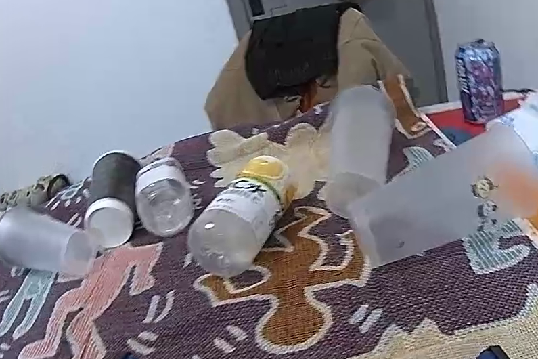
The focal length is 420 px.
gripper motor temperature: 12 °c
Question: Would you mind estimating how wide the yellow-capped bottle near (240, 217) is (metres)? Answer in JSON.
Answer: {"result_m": 0.062}

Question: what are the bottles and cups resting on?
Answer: they're on a patterned cloth with figures on it.

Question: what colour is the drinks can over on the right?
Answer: mostly purple

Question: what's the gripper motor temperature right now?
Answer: the gripper motor is at 12 °c.

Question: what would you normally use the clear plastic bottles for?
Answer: holding drinks

